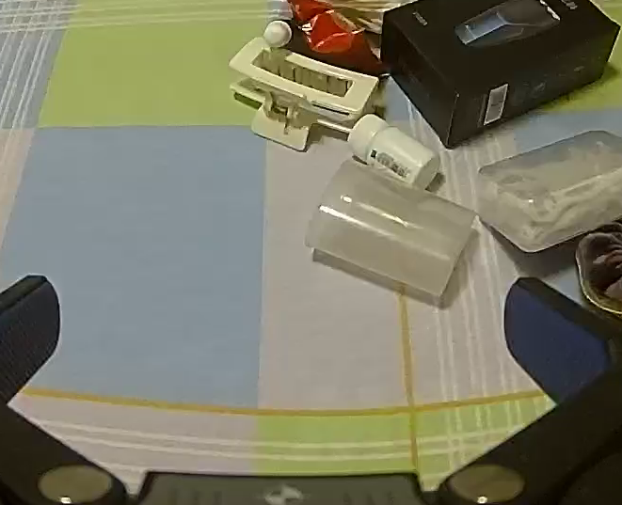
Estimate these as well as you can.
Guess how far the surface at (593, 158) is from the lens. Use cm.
Close to 34.3cm.
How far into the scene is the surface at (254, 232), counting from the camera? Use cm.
Depth: 37.6cm.
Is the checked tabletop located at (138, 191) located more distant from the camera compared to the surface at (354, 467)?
Yes
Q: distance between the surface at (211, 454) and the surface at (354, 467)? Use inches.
Roughly 2.6in.
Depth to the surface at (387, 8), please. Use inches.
16.7in, roughly.
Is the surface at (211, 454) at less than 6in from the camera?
No
